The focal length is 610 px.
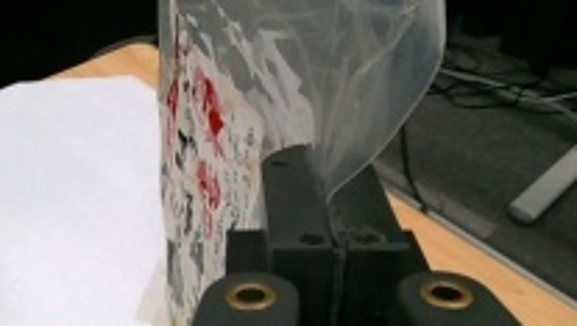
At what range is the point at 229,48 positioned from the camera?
0.154 metres

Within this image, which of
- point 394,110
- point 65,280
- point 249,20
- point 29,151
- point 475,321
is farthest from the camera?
point 29,151

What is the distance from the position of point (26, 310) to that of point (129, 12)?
129.0 centimetres

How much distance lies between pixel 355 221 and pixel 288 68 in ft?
0.176

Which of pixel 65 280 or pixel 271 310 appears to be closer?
pixel 271 310

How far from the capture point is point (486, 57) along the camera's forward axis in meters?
2.168

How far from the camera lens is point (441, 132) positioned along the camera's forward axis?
5.933 feet

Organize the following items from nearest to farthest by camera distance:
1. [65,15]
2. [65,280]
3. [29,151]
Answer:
[65,280], [29,151], [65,15]

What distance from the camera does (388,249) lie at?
8.1 centimetres

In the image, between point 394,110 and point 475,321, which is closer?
point 475,321

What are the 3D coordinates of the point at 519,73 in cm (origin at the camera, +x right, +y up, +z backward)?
(78.9, 30.6, -210.2)

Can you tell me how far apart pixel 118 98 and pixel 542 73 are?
181.2cm

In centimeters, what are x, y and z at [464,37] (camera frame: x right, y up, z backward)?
(64.6, 46.4, -225.8)

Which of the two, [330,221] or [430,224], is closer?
[330,221]

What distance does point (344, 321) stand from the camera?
8.2cm

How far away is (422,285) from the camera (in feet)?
0.244

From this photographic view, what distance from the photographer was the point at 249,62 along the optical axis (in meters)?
0.147

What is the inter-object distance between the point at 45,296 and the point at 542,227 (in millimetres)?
1361

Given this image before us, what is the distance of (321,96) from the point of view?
5.01 inches

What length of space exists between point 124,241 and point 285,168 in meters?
0.421

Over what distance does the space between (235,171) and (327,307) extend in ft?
0.275

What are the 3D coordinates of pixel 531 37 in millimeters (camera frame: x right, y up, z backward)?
(839, 436, -2129)

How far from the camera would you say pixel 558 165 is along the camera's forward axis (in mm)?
1680
